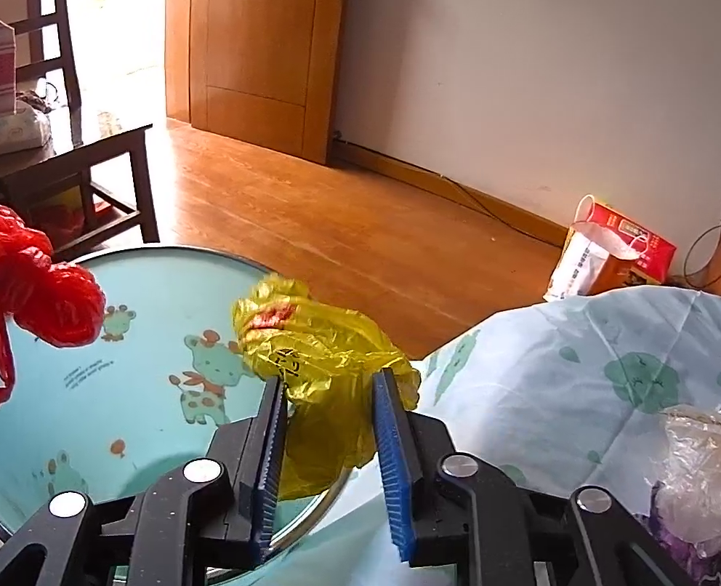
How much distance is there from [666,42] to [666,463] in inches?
58.75

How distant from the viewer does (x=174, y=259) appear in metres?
0.28

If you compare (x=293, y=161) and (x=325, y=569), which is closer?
(x=325, y=569)

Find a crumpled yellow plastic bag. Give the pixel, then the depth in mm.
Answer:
(322,370), 123 mm

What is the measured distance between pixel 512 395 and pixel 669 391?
0.390 ft

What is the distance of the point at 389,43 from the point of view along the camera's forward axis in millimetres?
1513

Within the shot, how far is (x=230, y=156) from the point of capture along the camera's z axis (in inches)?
70.63

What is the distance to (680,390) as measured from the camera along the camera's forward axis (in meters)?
0.23

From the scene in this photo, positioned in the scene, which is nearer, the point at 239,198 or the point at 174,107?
the point at 239,198

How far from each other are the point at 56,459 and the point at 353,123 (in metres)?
1.74

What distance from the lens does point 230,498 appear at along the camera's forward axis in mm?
74

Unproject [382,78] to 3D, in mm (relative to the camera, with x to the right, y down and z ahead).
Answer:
(98, -830, 1608)

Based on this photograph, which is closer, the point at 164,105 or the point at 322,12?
the point at 322,12

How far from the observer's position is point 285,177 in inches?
67.06

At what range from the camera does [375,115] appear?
171.1 centimetres

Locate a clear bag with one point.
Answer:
(707, 459)

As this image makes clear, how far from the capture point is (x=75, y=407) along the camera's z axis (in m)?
0.28

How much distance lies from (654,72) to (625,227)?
543 mm

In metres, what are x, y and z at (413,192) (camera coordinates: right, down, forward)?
(0.212, -0.397, 1.742)
